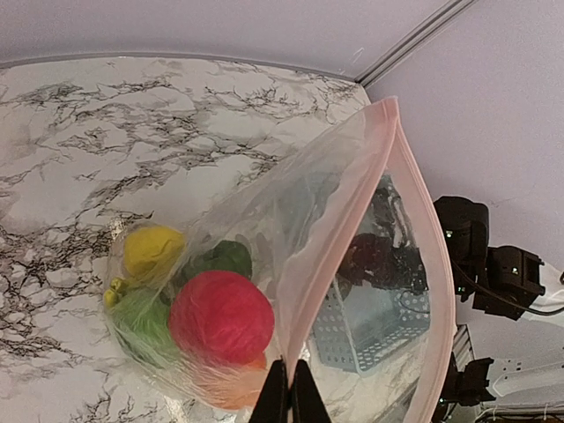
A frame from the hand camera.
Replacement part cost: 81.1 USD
Input: Where along the depth axis is the red apple at [220, 317], counting from the camera? Answer in a sentence.
Output: From where the picture was taken, the red apple at [220, 317] is about 19.2 centimeters away.
Input: Looking at this photo, what's the depth of the surface at [81, 87]? Answer in a sentence.
Output: From the viewpoint of this photo, the surface at [81, 87] is 33.4 centimeters away.
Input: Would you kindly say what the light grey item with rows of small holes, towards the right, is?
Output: A plastic basket
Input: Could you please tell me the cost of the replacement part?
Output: 81.1 USD
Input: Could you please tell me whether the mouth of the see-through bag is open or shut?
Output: The mouth of the bag is open.
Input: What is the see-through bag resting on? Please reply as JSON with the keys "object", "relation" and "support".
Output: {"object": "see-through bag", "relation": "on", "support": "marble-patterned surface"}
